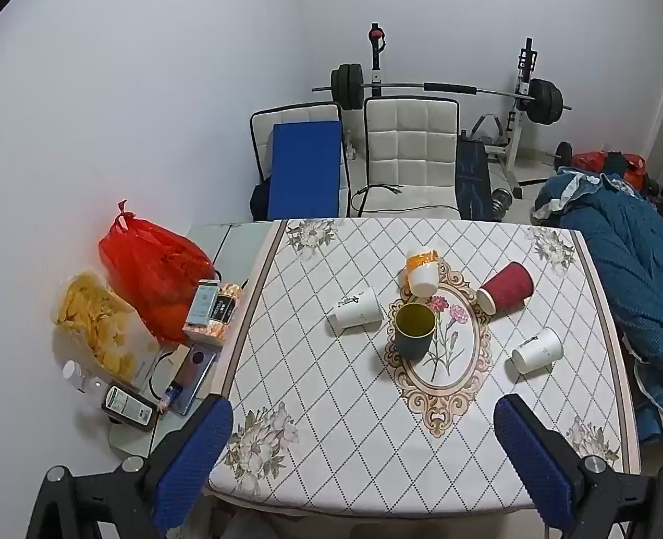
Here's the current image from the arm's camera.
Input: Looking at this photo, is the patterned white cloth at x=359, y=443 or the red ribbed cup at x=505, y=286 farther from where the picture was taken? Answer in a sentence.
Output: Of the patterned white cloth at x=359, y=443 and the red ribbed cup at x=505, y=286, the camera is farther from the red ribbed cup.
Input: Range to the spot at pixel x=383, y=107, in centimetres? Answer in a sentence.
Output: Relative to the camera, the spot at pixel x=383, y=107 sits at a depth of 119.9 centimetres.
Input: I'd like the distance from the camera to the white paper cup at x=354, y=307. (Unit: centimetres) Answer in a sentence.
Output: Along the camera's viewing axis, the white paper cup at x=354, y=307 is 60.4 centimetres out.
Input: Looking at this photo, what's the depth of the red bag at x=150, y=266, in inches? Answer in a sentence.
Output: The estimated depth of the red bag at x=150, y=266 from the camera is 24.4 inches.
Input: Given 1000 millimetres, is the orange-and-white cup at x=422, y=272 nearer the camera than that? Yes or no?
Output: Yes
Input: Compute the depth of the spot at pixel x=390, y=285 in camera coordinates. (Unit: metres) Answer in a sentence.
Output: Seen from the camera, the spot at pixel x=390, y=285 lies at a depth of 0.696 metres.
